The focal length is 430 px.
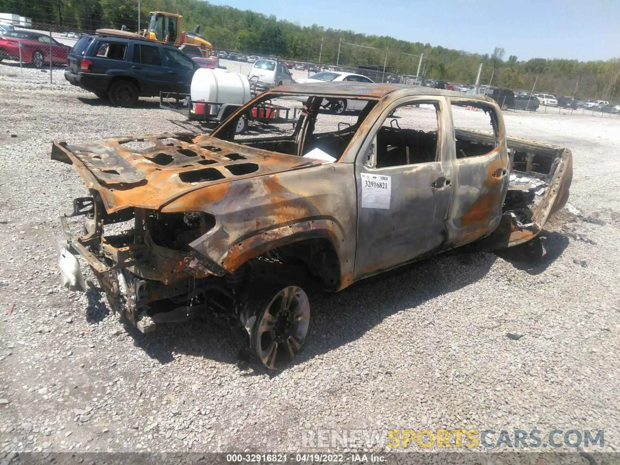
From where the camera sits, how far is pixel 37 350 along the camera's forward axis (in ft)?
9.48

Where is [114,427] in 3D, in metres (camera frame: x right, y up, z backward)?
(-1.09, -1.09, -2.40)

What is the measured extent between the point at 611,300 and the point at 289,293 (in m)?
3.51

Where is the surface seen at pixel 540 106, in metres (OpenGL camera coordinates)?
(23.52, 12.82, -43.72)

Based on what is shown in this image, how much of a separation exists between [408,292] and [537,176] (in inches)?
122

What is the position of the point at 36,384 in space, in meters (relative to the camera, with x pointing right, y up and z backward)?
(-1.67, -0.93, -2.61)

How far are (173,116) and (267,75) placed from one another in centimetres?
827

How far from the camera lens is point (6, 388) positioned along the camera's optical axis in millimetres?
2551

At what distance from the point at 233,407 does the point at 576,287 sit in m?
3.88

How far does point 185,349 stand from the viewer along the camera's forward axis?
3.09 m

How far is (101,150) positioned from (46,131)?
621cm

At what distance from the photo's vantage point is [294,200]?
2.68 m

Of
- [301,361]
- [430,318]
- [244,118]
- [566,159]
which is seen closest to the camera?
[301,361]

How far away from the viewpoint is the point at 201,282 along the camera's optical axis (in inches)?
116

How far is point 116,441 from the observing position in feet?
7.59

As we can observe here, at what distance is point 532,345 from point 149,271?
2.99 m

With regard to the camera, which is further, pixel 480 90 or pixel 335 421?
pixel 480 90

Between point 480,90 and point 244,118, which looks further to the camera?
point 480,90

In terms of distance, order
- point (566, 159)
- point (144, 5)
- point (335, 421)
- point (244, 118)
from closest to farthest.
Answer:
1. point (335, 421)
2. point (244, 118)
3. point (566, 159)
4. point (144, 5)

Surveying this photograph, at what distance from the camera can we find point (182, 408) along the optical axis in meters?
2.58

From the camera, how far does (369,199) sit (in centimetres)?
312

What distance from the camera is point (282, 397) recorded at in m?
2.74

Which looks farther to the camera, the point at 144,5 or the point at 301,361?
the point at 144,5
